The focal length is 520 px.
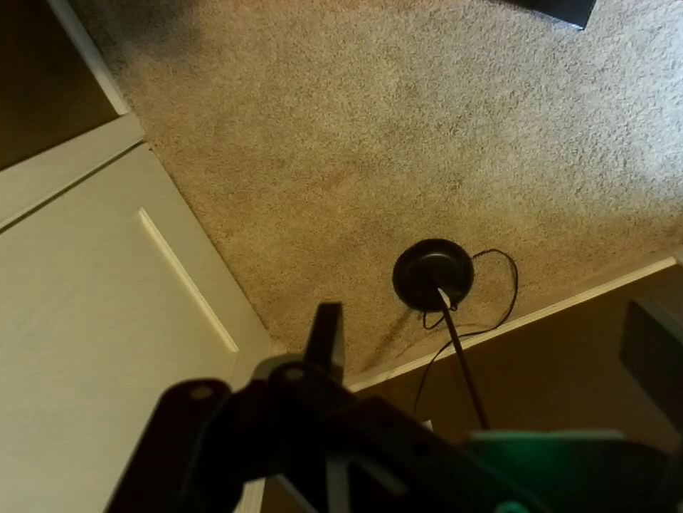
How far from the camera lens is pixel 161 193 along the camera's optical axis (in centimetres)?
124.6

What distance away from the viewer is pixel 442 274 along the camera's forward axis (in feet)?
4.613

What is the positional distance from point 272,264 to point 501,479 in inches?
54.20

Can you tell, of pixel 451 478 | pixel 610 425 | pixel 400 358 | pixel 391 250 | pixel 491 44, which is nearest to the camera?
pixel 451 478

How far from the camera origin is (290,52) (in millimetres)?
1209

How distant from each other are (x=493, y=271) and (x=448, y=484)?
1419mm

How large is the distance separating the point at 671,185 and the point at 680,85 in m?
0.257

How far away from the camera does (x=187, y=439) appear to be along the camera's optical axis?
0.096 metres

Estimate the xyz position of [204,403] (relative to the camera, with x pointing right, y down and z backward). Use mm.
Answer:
(-27, 29, -106)

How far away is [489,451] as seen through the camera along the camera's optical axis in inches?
3.60

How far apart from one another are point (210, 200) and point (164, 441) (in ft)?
4.296

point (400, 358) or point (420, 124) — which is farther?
point (400, 358)

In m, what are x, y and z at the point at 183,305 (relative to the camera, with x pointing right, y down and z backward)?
(-0.325, 0.101, -1.113)

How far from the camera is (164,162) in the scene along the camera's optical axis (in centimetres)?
131.9

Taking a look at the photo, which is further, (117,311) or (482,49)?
(482,49)

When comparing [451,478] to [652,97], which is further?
[652,97]

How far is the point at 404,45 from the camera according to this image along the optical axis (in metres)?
1.196

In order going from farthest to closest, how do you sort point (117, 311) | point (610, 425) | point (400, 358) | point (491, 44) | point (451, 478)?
point (400, 358), point (491, 44), point (610, 425), point (117, 311), point (451, 478)

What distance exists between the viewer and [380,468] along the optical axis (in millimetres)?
82

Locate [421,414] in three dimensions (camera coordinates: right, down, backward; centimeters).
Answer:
(20.3, 39.9, -130.5)

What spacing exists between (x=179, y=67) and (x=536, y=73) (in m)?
0.830

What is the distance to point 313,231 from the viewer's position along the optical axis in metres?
1.393

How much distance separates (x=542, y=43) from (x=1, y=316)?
116.4cm
